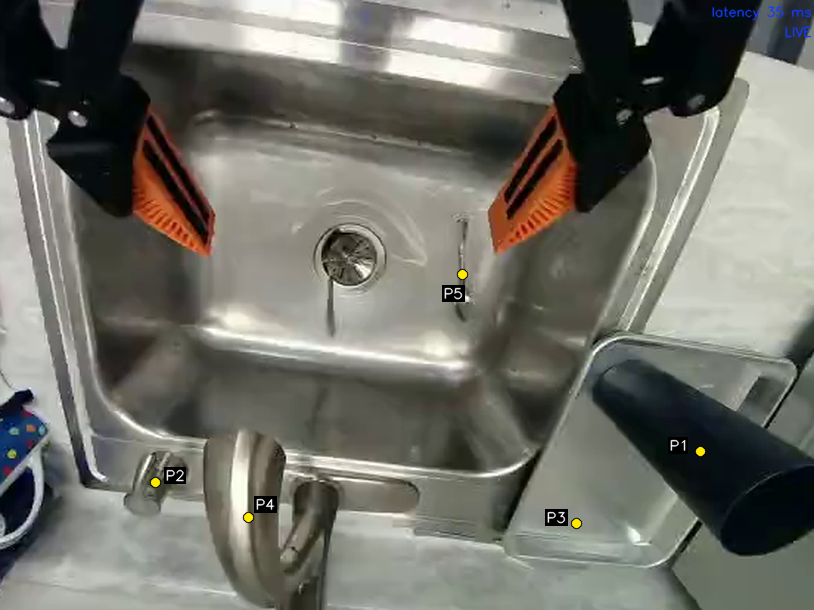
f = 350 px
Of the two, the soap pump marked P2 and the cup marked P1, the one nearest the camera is the cup.
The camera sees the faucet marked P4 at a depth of 20.7 centimeters.
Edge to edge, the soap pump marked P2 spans 4.5 centimeters.
